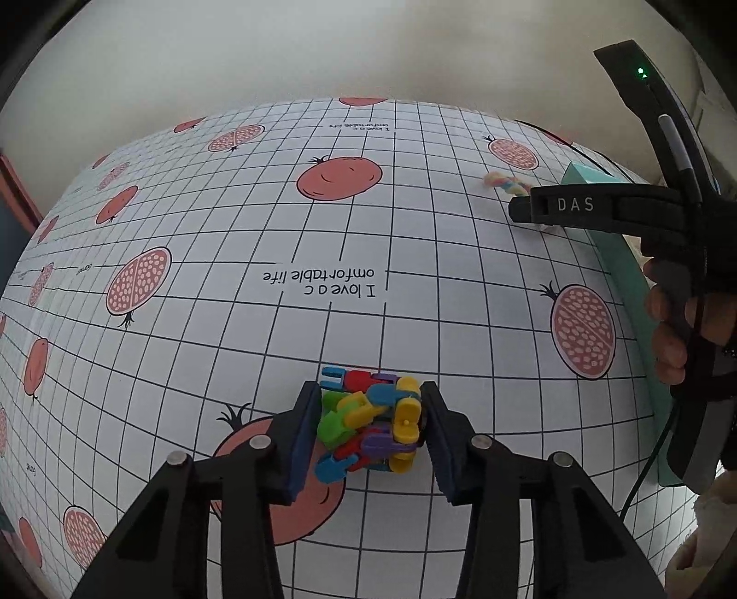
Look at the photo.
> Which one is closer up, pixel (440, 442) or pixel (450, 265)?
pixel (440, 442)
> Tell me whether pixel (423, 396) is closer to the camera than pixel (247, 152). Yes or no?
yes
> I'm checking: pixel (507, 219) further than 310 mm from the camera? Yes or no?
no
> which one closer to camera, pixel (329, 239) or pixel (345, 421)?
pixel (345, 421)
